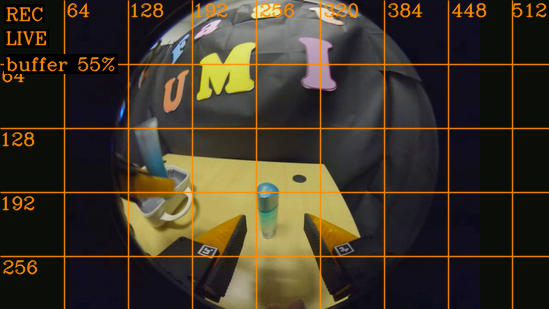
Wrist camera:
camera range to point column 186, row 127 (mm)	712
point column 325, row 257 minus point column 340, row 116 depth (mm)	-518
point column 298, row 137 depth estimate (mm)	675
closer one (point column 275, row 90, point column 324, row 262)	point column 324, row 262
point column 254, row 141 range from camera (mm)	714
